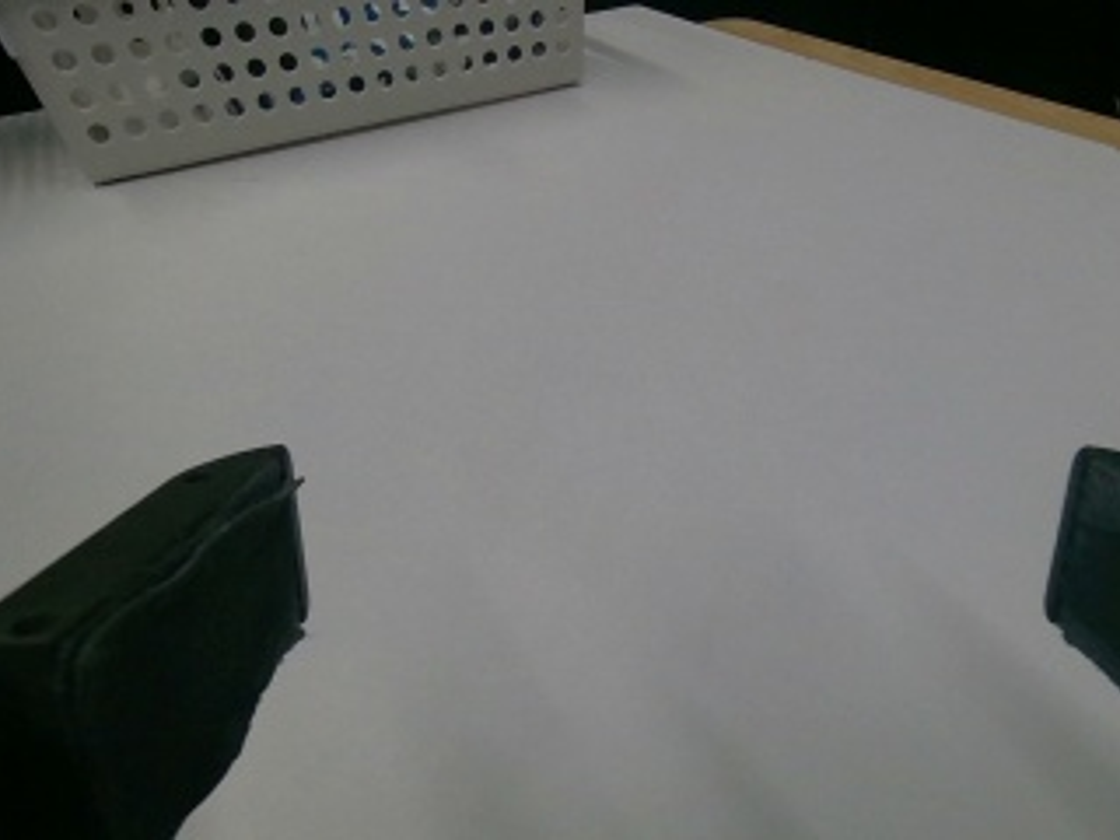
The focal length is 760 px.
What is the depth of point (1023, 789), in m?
0.125
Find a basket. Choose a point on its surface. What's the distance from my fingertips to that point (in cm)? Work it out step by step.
Where the fingertips would meet: pixel (667, 464), depth ~ 11.2 cm
Basket: pixel (306, 68), depth ~ 36.8 cm
Ahead = object depth - fingertip depth = 36.8 - 11.2 = 25.6 cm
Right of the fingertips ~ -15.5 cm
Down from the fingertips ~ -17.7 cm
Total distance = sqrt(ahead**2 + right**2 + down**2) = sqrt(25.6**2 + (-15.5)**2 + (-17.7)**2) = 34.8 cm
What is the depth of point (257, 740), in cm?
14.1
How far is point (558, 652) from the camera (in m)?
0.151
